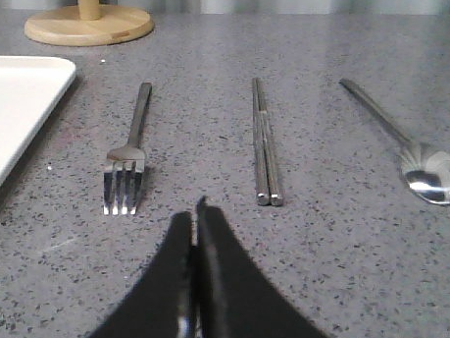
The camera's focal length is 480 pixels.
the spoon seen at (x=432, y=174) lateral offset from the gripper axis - 14.0 centimeters to the right
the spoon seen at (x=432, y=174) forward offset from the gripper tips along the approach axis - 16.0 centimeters
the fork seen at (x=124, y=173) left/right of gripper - left
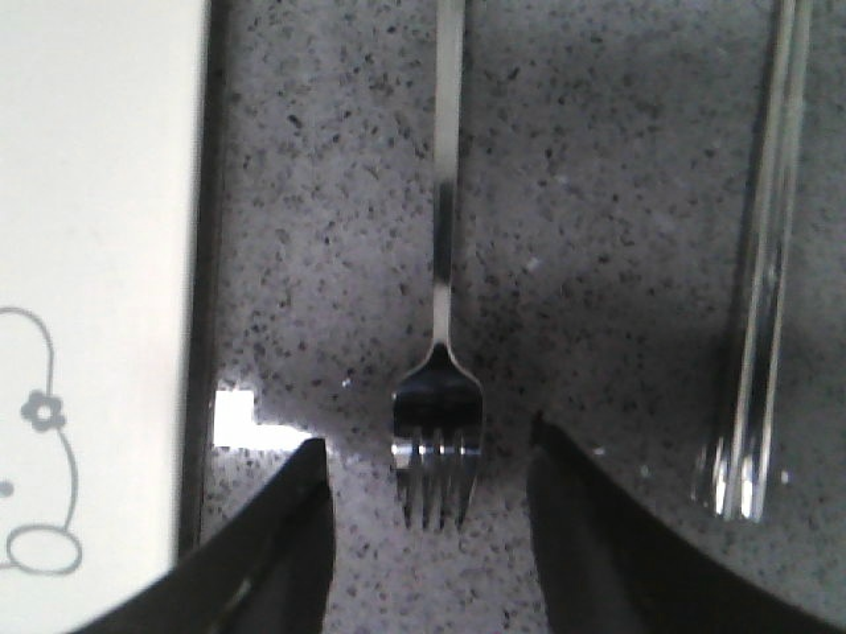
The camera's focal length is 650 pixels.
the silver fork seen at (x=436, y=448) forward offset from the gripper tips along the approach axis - 5.0 centimeters
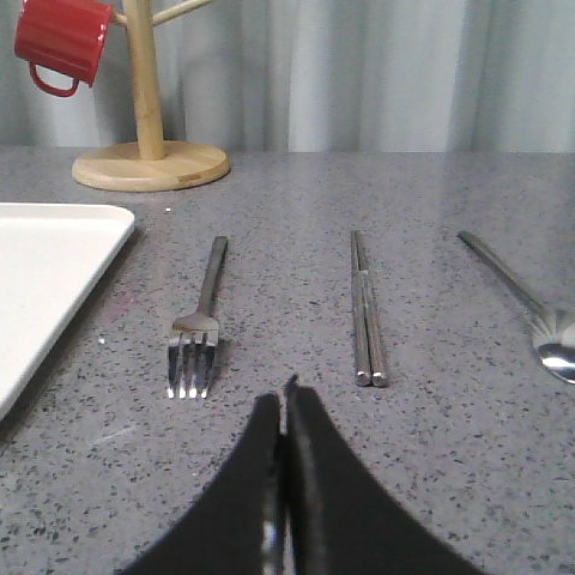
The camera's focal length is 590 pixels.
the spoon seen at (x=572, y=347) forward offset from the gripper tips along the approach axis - 16.0 centimeters
